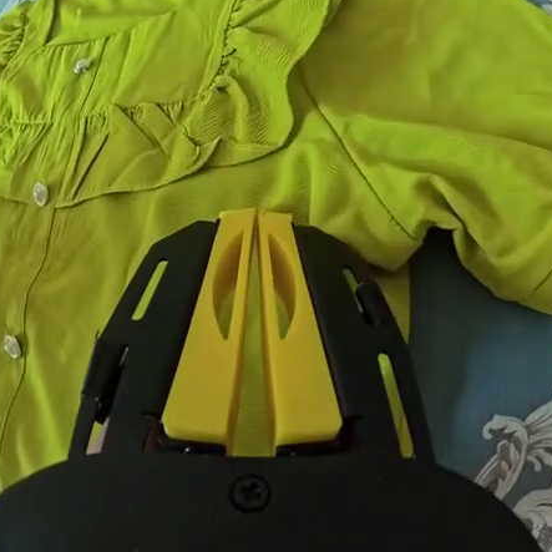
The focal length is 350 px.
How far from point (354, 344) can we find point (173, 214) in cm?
13.4

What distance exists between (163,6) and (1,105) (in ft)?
0.64

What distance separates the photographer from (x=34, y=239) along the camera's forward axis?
0.723ft

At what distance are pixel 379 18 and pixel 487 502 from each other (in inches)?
8.73

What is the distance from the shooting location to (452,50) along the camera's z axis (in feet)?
0.49

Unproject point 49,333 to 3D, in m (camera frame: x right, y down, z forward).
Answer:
(-0.148, 0.042, 0.200)

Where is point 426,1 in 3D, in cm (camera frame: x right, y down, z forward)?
(9.4, -15.8, 15.6)

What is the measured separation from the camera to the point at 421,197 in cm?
12.5

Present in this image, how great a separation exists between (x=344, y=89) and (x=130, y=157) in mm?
133

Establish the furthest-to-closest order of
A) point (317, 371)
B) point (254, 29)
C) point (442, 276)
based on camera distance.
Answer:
point (254, 29) → point (442, 276) → point (317, 371)

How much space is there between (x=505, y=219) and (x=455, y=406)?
8.1 centimetres

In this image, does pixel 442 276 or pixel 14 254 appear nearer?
pixel 442 276

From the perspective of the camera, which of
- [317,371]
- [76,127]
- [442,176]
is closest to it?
[317,371]

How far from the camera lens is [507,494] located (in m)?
0.12

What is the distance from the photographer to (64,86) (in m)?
0.23

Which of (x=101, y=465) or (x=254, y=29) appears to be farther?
(x=254, y=29)

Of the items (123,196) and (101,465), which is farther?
(123,196)

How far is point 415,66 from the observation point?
0.15 metres

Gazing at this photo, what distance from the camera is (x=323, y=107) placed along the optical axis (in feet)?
0.53

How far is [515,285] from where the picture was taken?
0.388ft

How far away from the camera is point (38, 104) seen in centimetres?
24.1

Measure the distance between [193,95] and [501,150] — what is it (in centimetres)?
17.0

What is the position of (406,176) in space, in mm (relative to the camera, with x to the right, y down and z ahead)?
(52, -38, 128)
